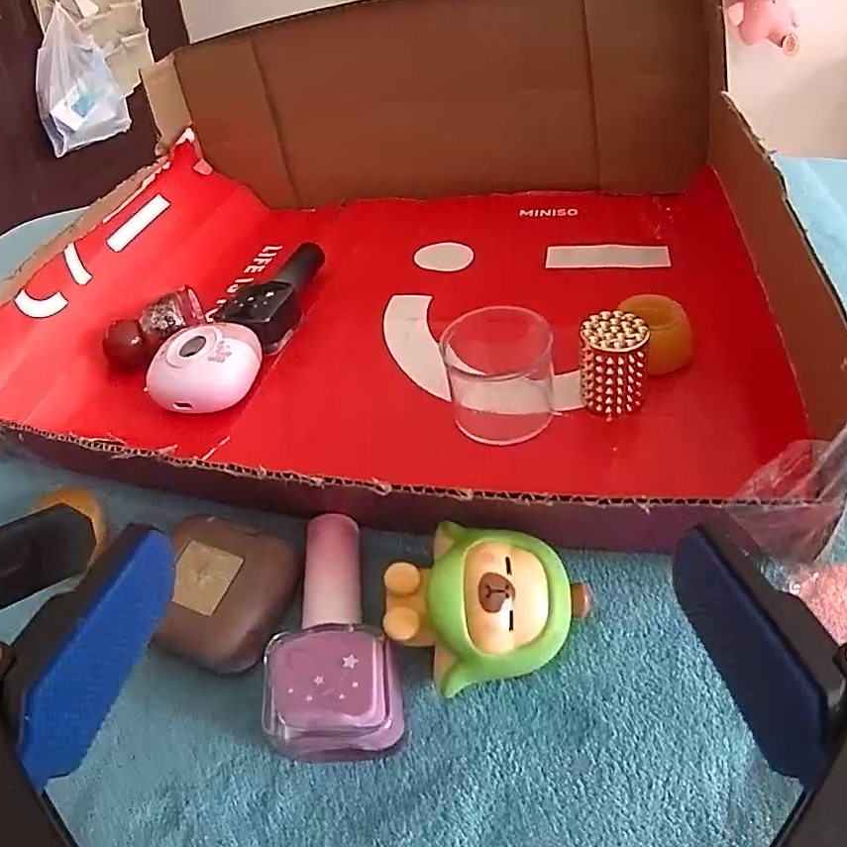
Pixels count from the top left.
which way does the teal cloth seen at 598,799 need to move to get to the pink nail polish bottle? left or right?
Left
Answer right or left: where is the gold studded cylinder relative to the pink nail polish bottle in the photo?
Right
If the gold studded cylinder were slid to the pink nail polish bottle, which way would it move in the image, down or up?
Down
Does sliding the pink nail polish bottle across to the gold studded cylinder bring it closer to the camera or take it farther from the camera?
Farther
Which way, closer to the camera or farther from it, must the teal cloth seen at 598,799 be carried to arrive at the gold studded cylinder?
Farther
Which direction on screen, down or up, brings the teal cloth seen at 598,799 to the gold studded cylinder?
Up
